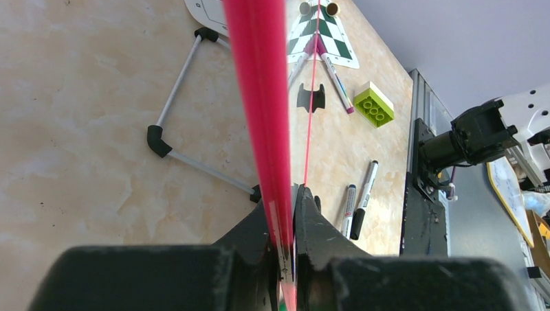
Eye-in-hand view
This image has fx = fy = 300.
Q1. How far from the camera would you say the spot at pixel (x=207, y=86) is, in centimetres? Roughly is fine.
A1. The z-distance from the camera to the spot at pixel (x=207, y=86) is 29 centimetres.

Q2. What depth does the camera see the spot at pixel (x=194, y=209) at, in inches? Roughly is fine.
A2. The distance between the lens and the spot at pixel (x=194, y=209) is 9 inches.

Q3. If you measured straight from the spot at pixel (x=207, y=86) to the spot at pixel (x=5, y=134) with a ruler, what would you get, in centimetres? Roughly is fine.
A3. The estimated distance from the spot at pixel (x=5, y=134) to the spot at pixel (x=207, y=86) is 15 centimetres.

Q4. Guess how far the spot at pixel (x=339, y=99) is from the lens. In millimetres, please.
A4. From the lens, the spot at pixel (x=339, y=99) is about 446 millimetres away.

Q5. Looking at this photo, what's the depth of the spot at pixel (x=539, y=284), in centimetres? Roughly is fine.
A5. Relative to the camera, the spot at pixel (x=539, y=284) sits at a depth of 72 centimetres.

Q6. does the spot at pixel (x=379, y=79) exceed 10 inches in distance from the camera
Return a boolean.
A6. True

